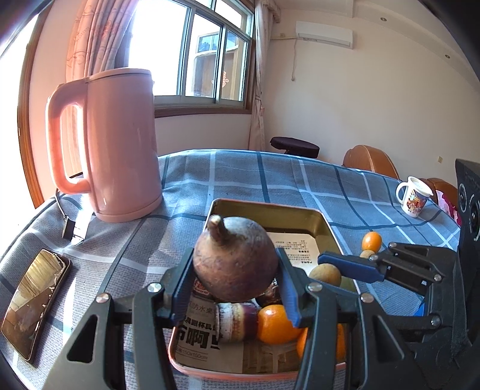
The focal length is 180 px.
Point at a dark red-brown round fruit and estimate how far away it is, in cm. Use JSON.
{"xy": [235, 260], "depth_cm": 8.4}
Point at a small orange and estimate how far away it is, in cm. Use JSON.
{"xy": [275, 328], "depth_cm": 11.2}
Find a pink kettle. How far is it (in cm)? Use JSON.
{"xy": [117, 144], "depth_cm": 20.6}
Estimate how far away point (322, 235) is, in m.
0.219
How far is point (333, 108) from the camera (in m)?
1.905
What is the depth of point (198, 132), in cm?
144.8
